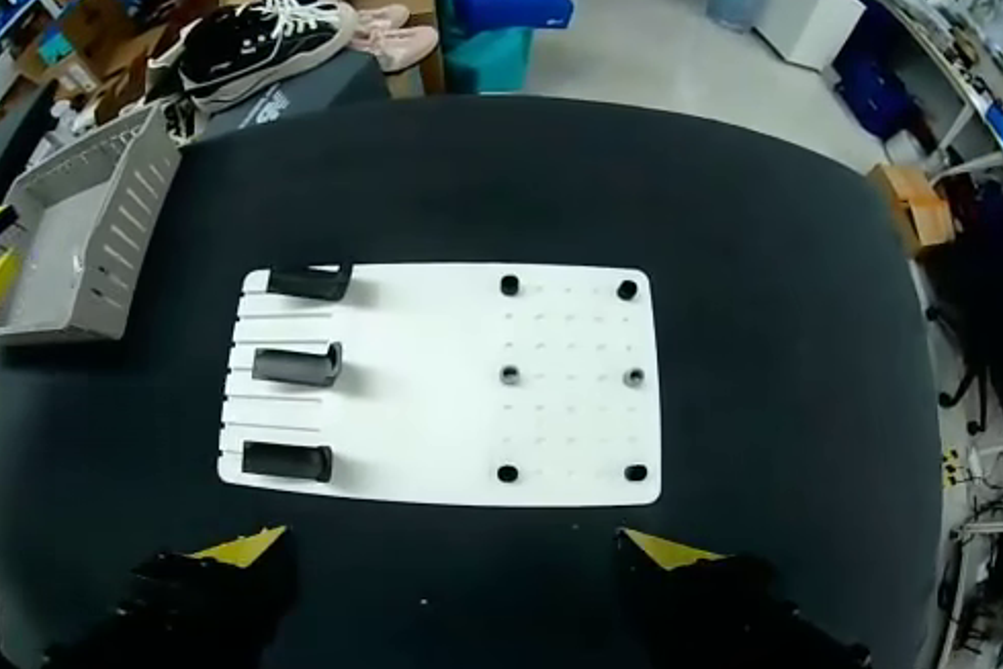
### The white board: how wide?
15.7 centimetres

